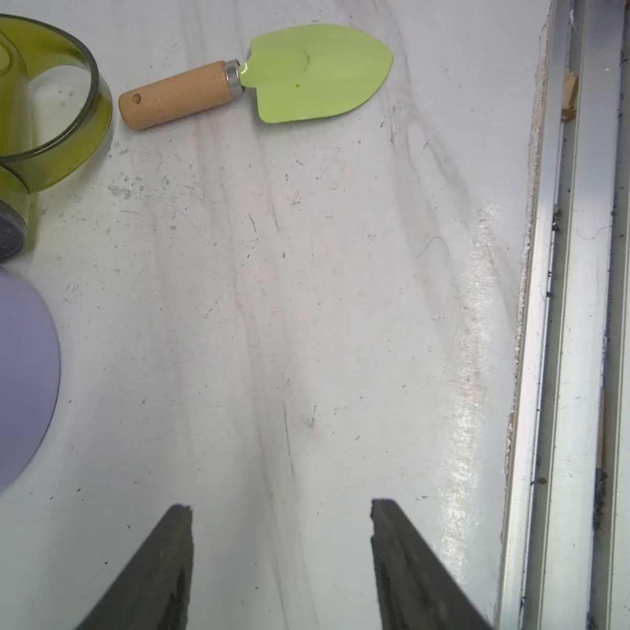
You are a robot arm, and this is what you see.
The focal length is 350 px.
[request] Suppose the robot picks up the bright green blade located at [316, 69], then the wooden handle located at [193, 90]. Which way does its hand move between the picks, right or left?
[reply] left
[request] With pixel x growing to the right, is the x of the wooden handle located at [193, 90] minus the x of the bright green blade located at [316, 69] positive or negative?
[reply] negative
